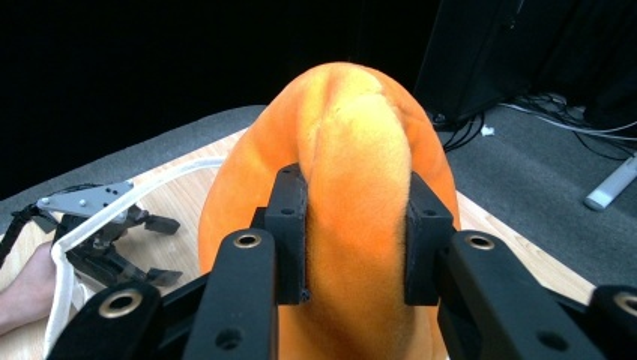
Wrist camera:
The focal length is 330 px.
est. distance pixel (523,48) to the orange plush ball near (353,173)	1718 mm
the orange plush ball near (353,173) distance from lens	81 mm
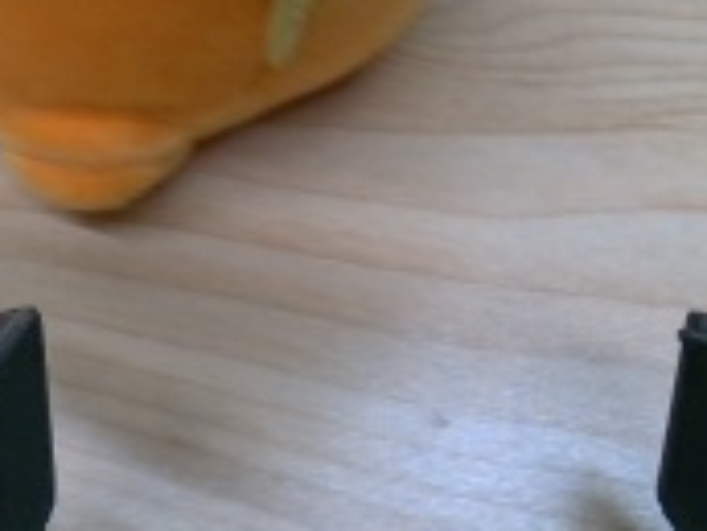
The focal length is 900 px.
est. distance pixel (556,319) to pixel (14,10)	80 mm
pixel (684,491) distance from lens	100 mm
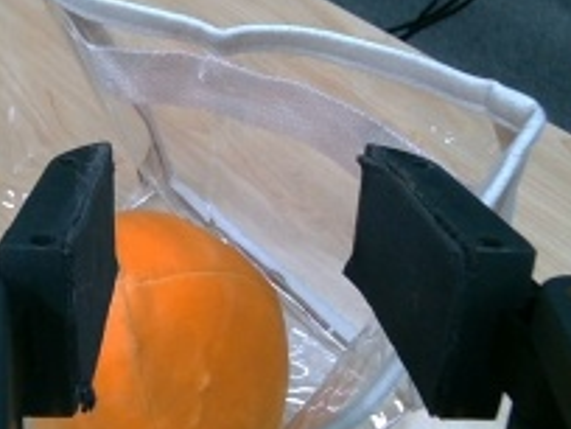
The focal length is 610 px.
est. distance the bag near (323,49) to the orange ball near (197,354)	110 mm
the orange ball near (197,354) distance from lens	210 mm
